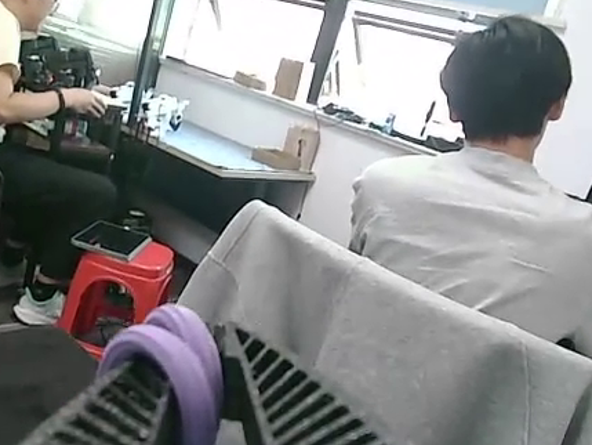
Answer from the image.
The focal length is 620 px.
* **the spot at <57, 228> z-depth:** 2.10 metres
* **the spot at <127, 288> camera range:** 1.99 metres
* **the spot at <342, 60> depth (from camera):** 2.53 metres
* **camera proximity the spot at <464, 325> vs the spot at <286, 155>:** the spot at <464, 325>
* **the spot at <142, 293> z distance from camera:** 1.99 metres
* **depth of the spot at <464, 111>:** 1.07 metres
